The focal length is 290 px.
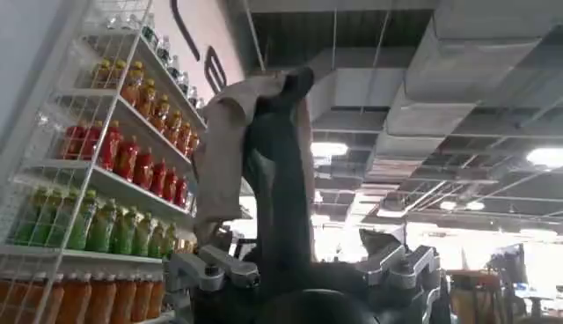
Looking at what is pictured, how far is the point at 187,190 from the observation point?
5.188ft

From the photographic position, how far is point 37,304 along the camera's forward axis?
0.80 meters

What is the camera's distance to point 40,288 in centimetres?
81.1
